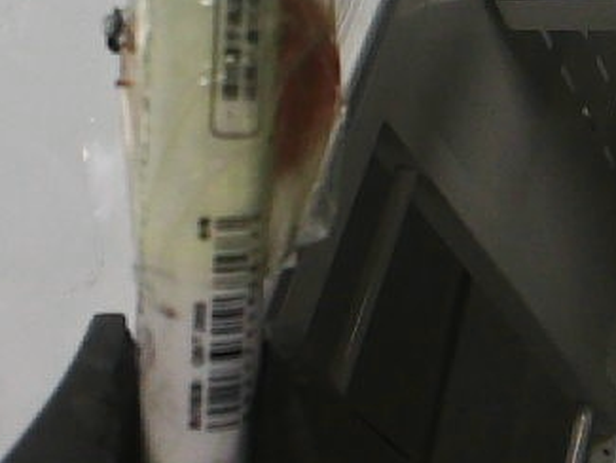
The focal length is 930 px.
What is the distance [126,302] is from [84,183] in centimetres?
3.6

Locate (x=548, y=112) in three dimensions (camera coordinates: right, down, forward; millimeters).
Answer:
(135, -68, 545)

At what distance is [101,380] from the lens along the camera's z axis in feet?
0.312

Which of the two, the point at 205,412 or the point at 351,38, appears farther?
the point at 351,38

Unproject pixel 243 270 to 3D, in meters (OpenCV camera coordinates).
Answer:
(-0.007, 0.004, 0.105)

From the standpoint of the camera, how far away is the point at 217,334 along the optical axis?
0.343 feet

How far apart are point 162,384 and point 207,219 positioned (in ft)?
0.064

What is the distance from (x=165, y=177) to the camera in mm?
101

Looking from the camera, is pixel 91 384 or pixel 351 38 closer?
pixel 91 384

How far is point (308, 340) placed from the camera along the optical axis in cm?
35.7

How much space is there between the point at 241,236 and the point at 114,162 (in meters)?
0.171

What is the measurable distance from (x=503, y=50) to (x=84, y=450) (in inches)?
17.34

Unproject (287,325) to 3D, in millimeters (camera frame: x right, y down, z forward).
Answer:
(-7, 29, 299)

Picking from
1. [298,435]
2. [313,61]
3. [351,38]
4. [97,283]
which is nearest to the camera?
[298,435]

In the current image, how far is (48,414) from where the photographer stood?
0.291 feet

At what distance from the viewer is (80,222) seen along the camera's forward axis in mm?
258

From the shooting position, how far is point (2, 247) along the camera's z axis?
0.815 feet

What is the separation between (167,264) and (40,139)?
0.169 meters

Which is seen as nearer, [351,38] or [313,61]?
[313,61]

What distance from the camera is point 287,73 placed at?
4.33 inches

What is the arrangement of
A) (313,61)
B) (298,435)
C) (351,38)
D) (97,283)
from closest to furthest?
(298,435)
(313,61)
(97,283)
(351,38)

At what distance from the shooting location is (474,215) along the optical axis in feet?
1.520
